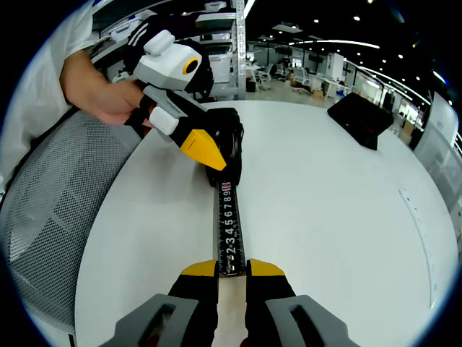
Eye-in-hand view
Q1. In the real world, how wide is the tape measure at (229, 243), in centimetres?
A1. 2.1 cm.

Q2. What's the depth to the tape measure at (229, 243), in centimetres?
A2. 12.2 cm.

